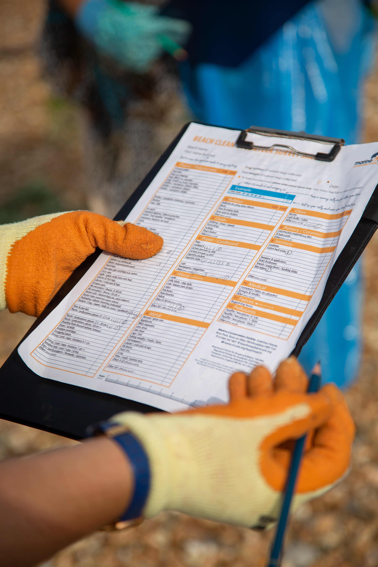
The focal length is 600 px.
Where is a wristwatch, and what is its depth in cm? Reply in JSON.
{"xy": [136, 466], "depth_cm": 39.4}
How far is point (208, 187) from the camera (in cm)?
61.0
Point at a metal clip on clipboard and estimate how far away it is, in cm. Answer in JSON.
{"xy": [291, 136], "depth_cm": 61.1}
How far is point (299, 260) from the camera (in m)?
0.524
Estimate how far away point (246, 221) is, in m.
0.570
